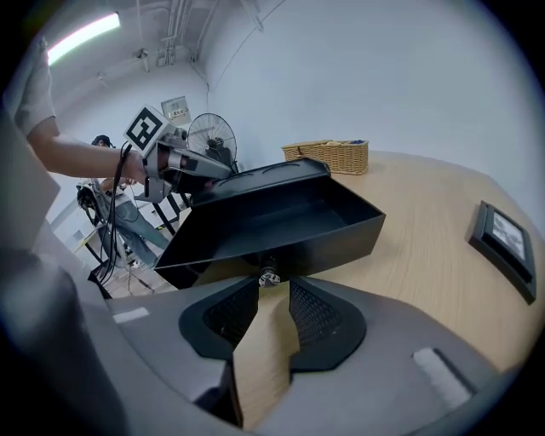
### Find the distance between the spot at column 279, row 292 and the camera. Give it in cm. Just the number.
11.9

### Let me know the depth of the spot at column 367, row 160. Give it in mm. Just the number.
344

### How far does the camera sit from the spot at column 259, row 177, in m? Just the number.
0.241

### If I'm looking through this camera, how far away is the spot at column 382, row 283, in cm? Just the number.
9.4

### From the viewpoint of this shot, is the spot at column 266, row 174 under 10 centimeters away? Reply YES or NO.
NO

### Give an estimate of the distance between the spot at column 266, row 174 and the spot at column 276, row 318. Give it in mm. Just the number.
236

